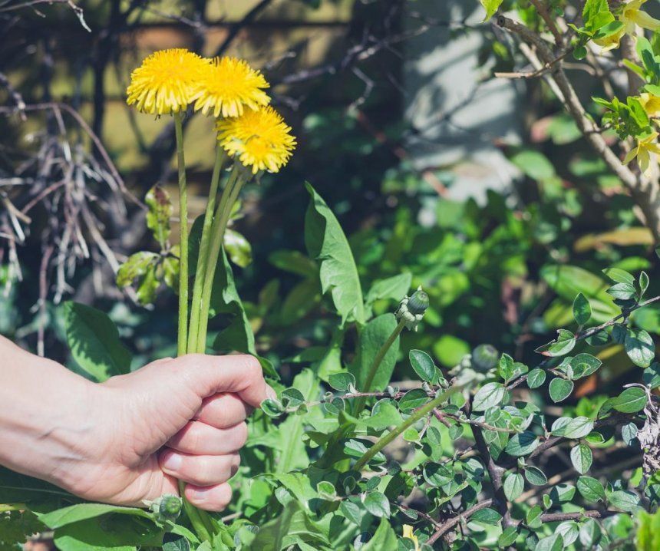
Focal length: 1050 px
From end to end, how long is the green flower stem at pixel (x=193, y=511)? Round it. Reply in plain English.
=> At its longest, the green flower stem at pixel (x=193, y=511) measures roughly 24 cm.
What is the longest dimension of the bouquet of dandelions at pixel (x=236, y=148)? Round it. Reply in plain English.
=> Tip to tip, the bouquet of dandelions at pixel (x=236, y=148) measures about 25 cm.
